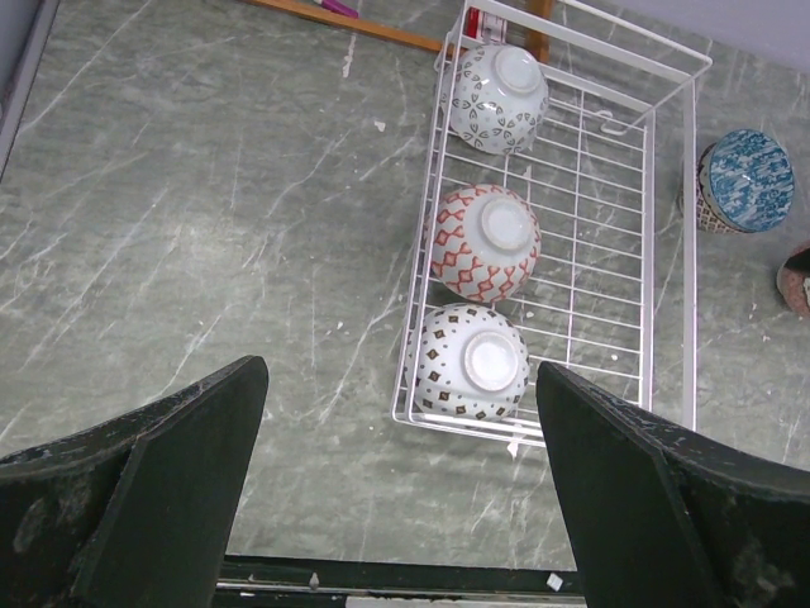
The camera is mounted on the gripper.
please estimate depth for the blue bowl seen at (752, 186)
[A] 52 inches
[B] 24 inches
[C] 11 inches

B

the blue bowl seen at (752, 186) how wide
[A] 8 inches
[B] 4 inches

B

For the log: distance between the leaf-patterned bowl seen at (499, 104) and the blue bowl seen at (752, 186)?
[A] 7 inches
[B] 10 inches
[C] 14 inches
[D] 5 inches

C

